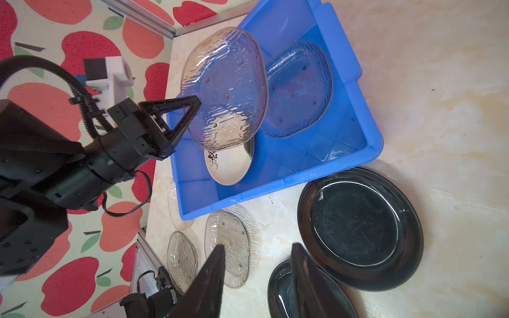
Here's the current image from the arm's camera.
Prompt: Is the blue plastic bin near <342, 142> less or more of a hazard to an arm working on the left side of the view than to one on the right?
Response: less

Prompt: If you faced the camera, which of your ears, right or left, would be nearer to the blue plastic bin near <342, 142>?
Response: left

